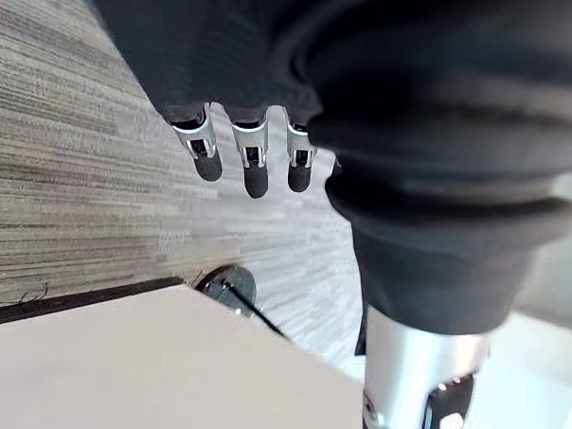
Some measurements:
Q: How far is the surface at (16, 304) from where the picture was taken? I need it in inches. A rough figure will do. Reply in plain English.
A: The surface at (16, 304) sits 21 in from the camera.
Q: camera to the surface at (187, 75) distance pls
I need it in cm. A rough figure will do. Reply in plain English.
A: The estimated depth of the surface at (187, 75) from the camera is 9 cm.
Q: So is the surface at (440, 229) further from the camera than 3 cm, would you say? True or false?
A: true
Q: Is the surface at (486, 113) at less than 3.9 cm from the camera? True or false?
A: false
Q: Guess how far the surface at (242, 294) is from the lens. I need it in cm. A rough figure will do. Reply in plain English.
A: Along the camera's viewing axis, the surface at (242, 294) is 103 cm out.
